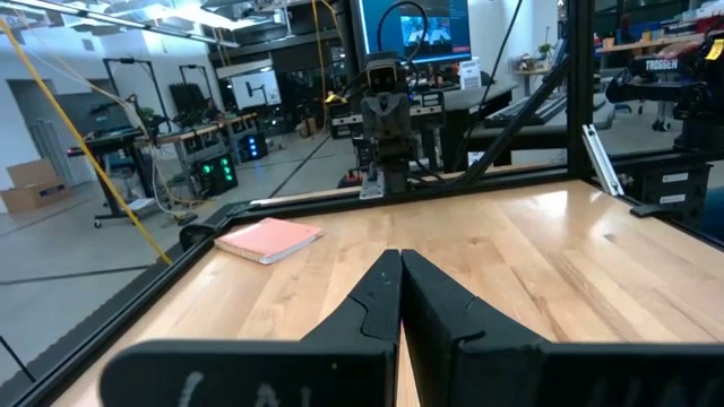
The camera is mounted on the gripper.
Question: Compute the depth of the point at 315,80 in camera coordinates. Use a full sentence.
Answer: The camera is separated from the point at 315,80 by 5.137 m.

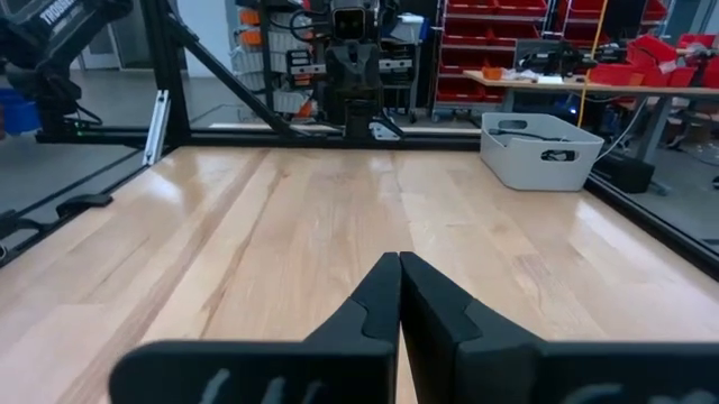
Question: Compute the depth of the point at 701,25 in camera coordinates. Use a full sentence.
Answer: The camera is separated from the point at 701,25 by 4.216 m.

